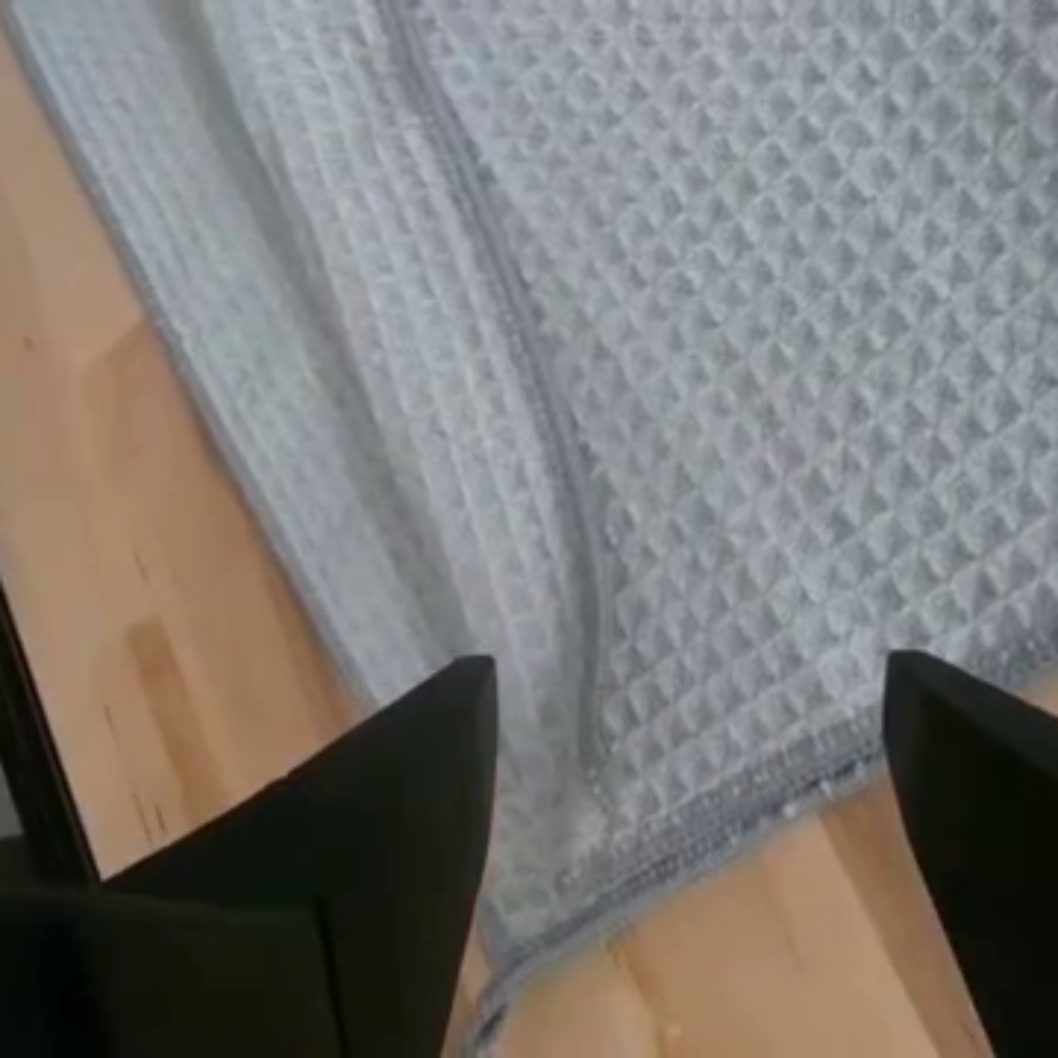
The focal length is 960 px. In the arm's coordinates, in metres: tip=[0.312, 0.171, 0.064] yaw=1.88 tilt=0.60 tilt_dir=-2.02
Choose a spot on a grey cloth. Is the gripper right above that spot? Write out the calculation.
Grey cloth: pixel (765, 339)
Where the gripper would land: (839, 650)
Error right in the image ≈ -0.013 m
Error up in the image ≈ 0.057 m
Image right, in the arm's axes = (cos(yaw), sin(yaw)) = (cos(1.88), sin(1.88)) = (-0.304, 0.953)
Image up, in the arm's axes = (-sin(yaw), cos(yaw)) = (-0.953, -0.304)
Move = error right * image right + error up * image up = -0.013 * (-0.304, 0.953) + 0.057 * (-0.953, -0.304) = (-0.050, -0.030) m
New position = tip + move = (0.312, 0.171) + (-0.050, -0.030) = (0.262, 0.141) m
Length of the move = sqrt((-0.050)^2 + (-0.030)^2) = 0.058 m
Lined up (within 0.02 m)? 0.058 >= 0.02, so no
